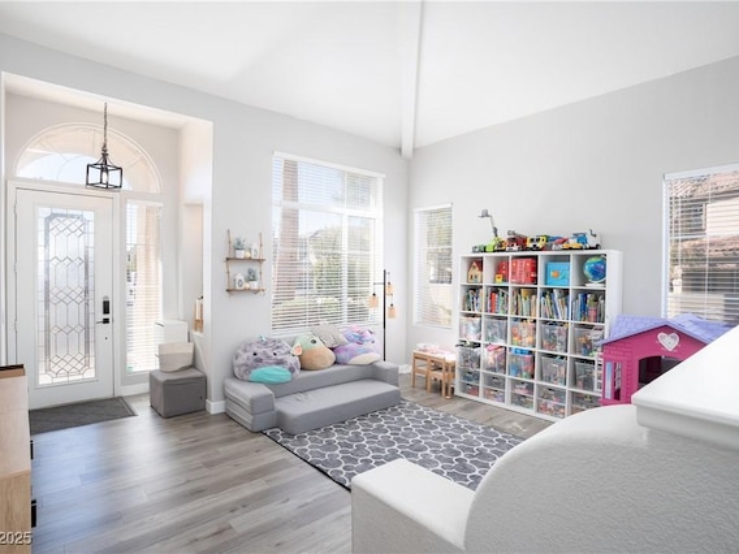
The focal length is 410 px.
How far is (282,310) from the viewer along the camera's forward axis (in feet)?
16.1

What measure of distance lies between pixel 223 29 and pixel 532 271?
3.69 meters

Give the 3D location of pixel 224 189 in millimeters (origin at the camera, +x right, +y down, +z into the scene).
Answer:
(-1525, -926, 4352)

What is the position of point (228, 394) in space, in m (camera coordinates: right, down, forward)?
(-1.43, 1.20, 4.20)

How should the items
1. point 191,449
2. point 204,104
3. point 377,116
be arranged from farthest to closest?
point 377,116, point 204,104, point 191,449

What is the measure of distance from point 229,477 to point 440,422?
202 centimetres

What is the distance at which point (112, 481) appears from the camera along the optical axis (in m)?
2.90

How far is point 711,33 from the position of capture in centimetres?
323

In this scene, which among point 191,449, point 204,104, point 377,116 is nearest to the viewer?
point 191,449

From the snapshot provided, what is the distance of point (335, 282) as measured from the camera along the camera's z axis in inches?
213

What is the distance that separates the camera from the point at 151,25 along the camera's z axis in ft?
11.1

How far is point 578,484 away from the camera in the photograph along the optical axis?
681 millimetres

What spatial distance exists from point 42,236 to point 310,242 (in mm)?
2819

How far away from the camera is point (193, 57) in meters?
3.76

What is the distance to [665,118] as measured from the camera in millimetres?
3697

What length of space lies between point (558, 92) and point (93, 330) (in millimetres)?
5684

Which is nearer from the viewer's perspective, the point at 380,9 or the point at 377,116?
the point at 380,9

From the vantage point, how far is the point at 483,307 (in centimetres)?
470

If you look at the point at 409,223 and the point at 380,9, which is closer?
the point at 380,9

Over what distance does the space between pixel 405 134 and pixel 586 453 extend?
209 inches

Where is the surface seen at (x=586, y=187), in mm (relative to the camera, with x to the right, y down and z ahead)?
(2229, -918, 4201)

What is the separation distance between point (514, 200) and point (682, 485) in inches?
180

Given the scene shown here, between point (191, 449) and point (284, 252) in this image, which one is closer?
point (191, 449)
